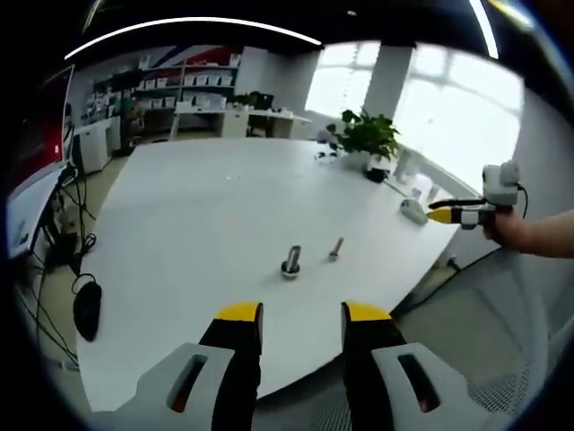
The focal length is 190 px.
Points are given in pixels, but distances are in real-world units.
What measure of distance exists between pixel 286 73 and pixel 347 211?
18.059 feet

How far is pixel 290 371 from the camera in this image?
0.202 meters

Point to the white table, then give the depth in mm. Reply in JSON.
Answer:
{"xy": [197, 206], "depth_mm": 446}

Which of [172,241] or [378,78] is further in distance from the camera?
[378,78]

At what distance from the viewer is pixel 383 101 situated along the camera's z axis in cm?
232.1

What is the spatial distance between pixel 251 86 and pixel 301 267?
557.8 centimetres

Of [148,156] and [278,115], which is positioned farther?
[278,115]

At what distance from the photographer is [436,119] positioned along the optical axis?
1.832 metres

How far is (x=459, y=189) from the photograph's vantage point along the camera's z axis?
1.855 m

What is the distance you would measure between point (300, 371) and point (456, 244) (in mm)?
2385

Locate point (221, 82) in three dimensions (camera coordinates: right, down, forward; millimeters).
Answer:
(-2082, -3647, 3781)

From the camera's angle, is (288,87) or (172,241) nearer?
(172,241)

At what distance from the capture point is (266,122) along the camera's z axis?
3.728 m

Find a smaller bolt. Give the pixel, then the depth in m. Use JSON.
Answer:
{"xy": [336, 248], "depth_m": 0.397}

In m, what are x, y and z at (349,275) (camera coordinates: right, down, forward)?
(0.105, 0.116, 0.379)

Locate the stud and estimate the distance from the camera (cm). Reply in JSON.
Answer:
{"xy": [291, 261], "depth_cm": 32.1}

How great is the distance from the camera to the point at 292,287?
1.071ft

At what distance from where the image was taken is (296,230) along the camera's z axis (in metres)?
0.463

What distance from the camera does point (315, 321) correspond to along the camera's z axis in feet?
0.912

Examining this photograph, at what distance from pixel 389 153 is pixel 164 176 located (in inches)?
43.68
